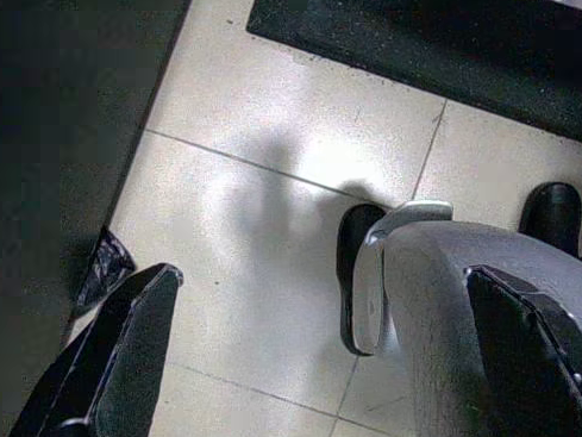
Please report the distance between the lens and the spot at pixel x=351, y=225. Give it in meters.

0.578 m.

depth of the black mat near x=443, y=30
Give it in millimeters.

568 mm.

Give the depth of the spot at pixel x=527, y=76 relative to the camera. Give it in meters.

0.569 m.

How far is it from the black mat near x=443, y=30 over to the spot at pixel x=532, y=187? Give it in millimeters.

218 mm.

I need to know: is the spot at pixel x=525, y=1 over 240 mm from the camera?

Yes.

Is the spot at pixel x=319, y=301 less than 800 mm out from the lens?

Yes.

